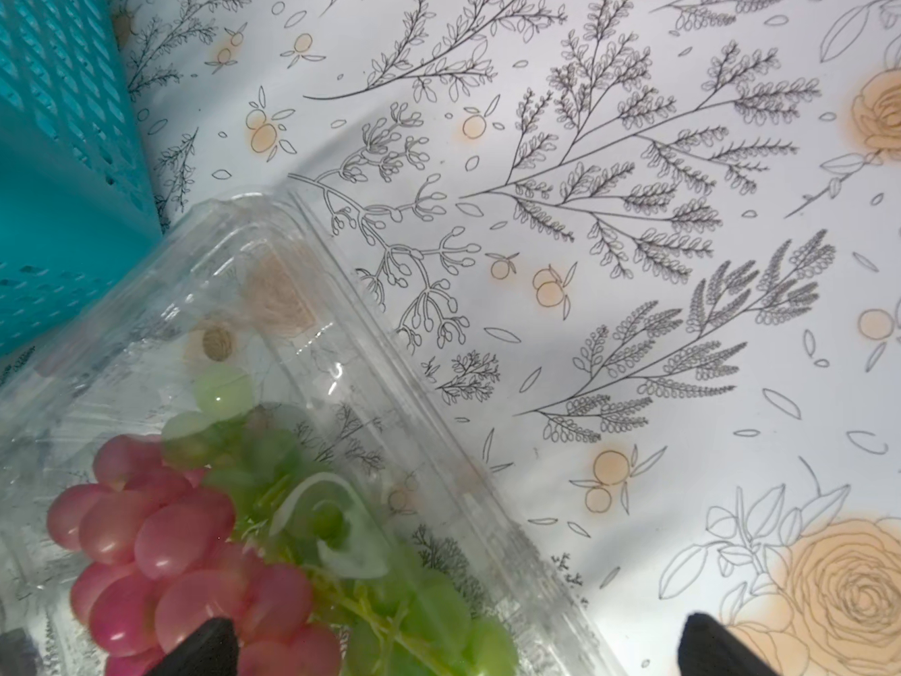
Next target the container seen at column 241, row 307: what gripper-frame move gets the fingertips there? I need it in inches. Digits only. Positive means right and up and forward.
-4, +1, +5
